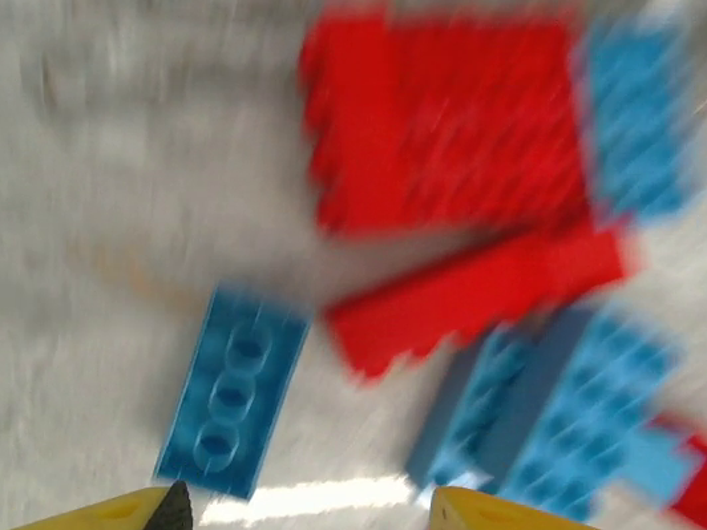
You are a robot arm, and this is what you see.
In image coordinates, the gripper lies on the following side of the red lego at pixel column 441, row 118: left.
For the blue brick at pixel column 253, row 338 versus the red lego at pixel column 441, row 118 in the camera frame, the vertical direction is down.
To avoid the blue brick at pixel column 253, row 338, the gripper should sidestep right.
